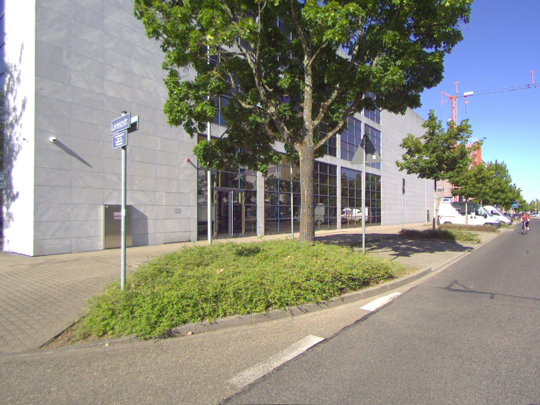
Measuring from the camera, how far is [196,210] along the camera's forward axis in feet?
55.3

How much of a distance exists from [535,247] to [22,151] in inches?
810

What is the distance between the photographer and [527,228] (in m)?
24.8

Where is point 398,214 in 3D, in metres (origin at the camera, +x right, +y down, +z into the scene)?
(16.29, 1.40, 41.69)

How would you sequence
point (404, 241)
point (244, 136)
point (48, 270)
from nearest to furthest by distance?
1. point (48, 270)
2. point (244, 136)
3. point (404, 241)

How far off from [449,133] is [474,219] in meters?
15.6

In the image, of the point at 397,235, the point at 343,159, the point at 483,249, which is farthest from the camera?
the point at 343,159

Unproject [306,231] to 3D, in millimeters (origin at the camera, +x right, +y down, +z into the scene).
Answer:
(948, 718, 8545)

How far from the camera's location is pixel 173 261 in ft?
20.6

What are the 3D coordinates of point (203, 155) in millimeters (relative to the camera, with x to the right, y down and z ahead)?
(-2340, -1600, 11722)

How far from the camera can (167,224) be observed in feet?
50.6

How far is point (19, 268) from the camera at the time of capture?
829 cm

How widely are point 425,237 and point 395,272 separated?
38.4 ft

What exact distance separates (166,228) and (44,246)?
487 centimetres

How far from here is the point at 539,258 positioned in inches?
424

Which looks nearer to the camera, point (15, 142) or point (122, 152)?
point (122, 152)

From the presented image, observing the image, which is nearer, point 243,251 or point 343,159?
point 243,251

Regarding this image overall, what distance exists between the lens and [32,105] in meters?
11.4

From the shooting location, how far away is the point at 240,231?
19.3m

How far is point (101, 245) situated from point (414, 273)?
11283 millimetres

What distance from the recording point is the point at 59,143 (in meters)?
12.0

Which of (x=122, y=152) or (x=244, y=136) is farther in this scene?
(x=244, y=136)

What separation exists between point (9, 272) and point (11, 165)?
6.70m
